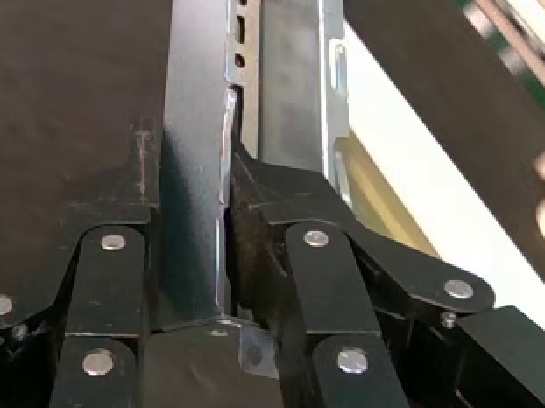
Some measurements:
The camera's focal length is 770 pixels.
Distance from camera: which is greater, the spot at pixel (x=197, y=223) or the spot at pixel (x=461, y=105)? Answer in a sentence.
=> Comparing the spot at pixel (x=197, y=223) with the spot at pixel (x=461, y=105), the object at greater depth is the spot at pixel (x=461, y=105).
Distance from camera: which is greater, the spot at pixel (x=121, y=60) or the spot at pixel (x=460, y=123)? Answer in a sentence.
=> Comparing the spot at pixel (x=121, y=60) with the spot at pixel (x=460, y=123), the object at greater depth is the spot at pixel (x=460, y=123).
Distance from camera: which is greater, the spot at pixel (x=226, y=93) or the spot at pixel (x=283, y=244)? Answer in a sentence.
=> Comparing the spot at pixel (x=226, y=93) with the spot at pixel (x=283, y=244), the object at greater depth is the spot at pixel (x=226, y=93).
what depth is the spot at pixel (x=216, y=281) at
Answer in a sentence.
=> Along the camera's viewing axis, the spot at pixel (x=216, y=281) is 14.1 cm out.
